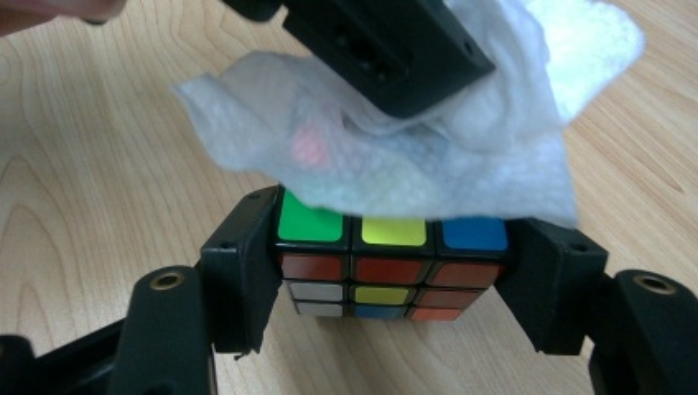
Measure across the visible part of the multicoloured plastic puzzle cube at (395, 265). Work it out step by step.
True span: about 5.2 cm
Edges: (275, 249), (495, 279)
Apparent span = sqrt((495 - 275)^2 + (279 - 249)^2) = 222 px
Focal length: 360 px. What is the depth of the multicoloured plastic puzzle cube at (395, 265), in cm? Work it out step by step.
Depth = focal length * true span / apparent span = 360 * 5.2 / 222 = 8.4 cm
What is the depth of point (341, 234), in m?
0.078
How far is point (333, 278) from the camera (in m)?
0.086
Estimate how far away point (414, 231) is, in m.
0.079
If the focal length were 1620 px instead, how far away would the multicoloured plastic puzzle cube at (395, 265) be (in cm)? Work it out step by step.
Depth = focal length * true span / apparent span = 1620 * 5.2 / 222 = 37.9 cm
